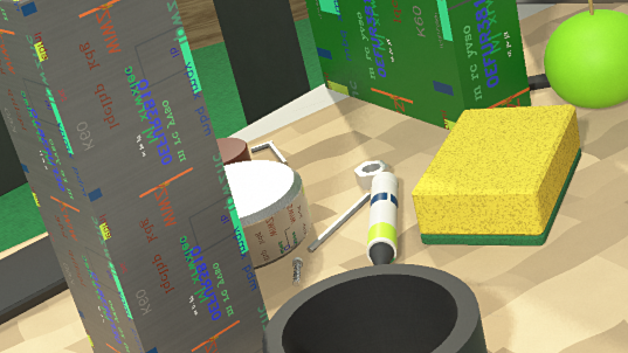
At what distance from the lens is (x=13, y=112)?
0.473 m

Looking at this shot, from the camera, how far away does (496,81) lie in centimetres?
71.3

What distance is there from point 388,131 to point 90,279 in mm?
312

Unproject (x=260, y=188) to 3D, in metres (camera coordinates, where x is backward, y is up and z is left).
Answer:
(-0.635, -0.007, 0.032)

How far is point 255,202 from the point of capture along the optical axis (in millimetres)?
620

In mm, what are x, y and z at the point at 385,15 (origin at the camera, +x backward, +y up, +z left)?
(-738, 108, -48)

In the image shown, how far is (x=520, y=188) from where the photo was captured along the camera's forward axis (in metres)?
0.566

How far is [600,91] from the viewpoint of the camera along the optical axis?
0.682 meters

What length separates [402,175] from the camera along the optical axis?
2.255 ft

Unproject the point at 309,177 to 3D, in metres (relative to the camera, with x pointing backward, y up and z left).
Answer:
(-0.717, 0.000, 0.003)

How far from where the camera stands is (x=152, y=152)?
1.518ft

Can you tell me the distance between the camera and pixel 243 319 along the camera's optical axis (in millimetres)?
514

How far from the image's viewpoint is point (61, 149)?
447 mm
